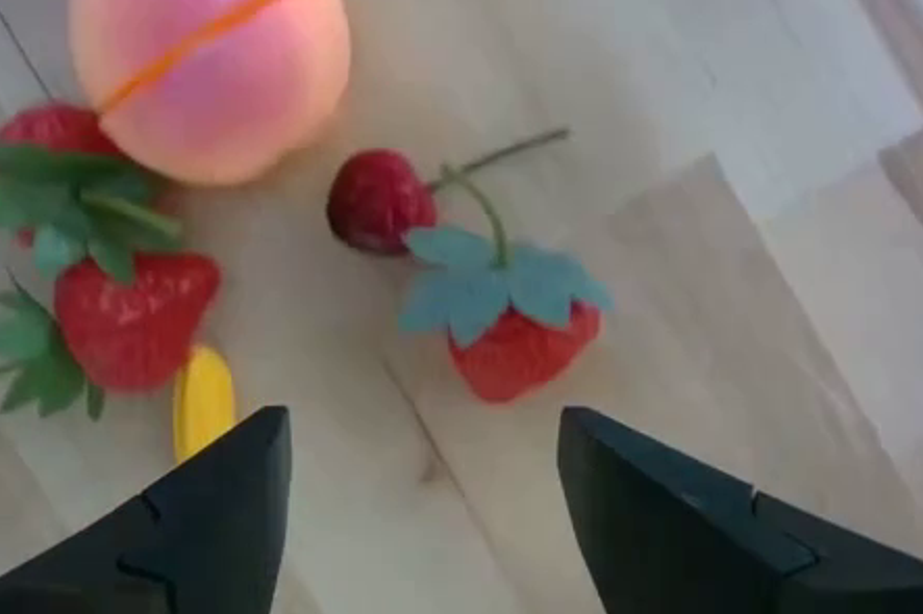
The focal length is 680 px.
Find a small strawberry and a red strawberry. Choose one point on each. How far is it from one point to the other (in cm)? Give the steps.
Small strawberry: at (513, 300), depth ≈ 14.4 cm
Red strawberry: at (128, 323), depth ≈ 13.6 cm
Difference across the image ≈ 7.9 cm
Depth difference = 14.4 − 13.6 = 0.8 cm
Total distance = √(difference across the image² + depth difference²) = √(7.9² + 0.8²) = 7.9 cm
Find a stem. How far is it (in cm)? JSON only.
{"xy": [453, 175], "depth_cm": 15.7}
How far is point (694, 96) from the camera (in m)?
0.15
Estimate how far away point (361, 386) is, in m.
0.16
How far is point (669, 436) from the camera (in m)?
0.16
